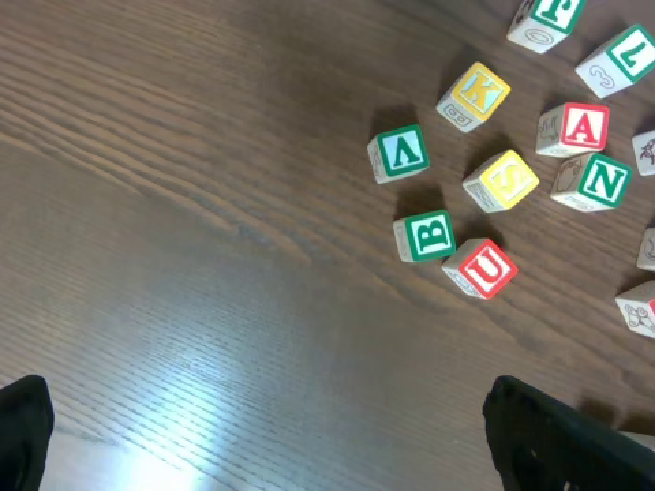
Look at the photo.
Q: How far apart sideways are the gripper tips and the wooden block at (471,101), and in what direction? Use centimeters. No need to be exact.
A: That's 14 centimeters right.
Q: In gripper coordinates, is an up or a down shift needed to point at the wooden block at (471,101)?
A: Shift up.
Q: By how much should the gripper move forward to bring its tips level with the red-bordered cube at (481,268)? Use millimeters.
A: Around 188 millimeters forward.
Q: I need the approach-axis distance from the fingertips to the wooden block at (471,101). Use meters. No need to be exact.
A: Roughly 0.24 meters.
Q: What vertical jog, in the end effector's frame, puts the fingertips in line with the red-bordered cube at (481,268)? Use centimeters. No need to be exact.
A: Shift 7 centimeters down.
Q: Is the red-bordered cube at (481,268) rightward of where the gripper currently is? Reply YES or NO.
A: YES
